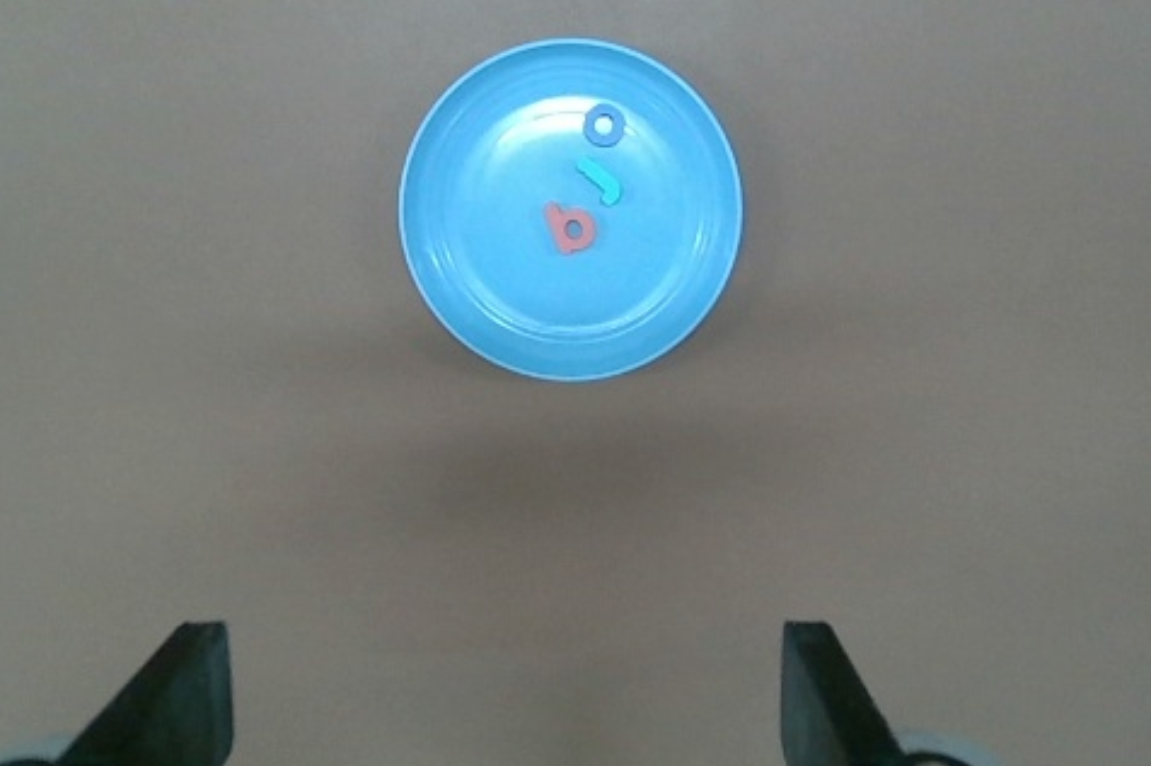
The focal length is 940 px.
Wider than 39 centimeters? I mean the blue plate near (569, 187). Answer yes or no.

no

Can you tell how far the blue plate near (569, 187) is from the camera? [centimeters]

about 55.6 centimeters

